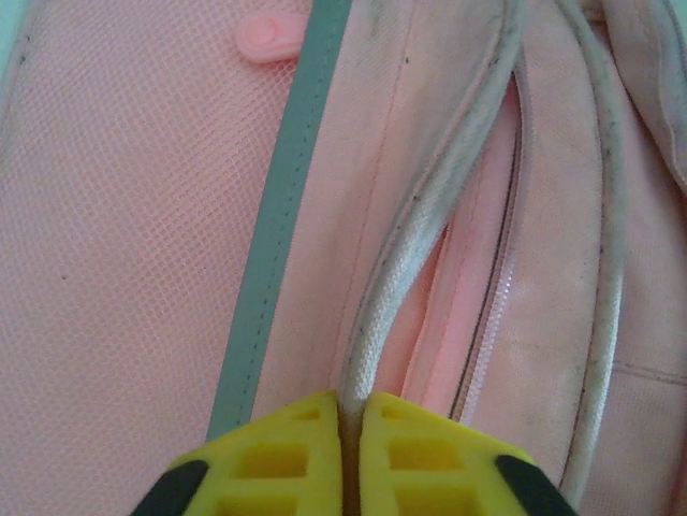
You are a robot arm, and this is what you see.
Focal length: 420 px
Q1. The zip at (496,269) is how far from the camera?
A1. Around 10.9 centimeters

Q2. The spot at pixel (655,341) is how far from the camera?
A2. Around 11.4 centimeters

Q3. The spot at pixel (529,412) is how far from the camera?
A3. Around 10.7 centimeters

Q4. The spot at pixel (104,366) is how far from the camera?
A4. Around 11.7 centimeters

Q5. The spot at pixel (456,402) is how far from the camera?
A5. Around 10.6 centimeters

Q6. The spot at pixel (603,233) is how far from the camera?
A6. Around 11.2 centimeters

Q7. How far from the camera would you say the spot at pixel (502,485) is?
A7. Around 5.7 centimeters

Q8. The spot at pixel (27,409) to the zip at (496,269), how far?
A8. Around 13.2 centimeters

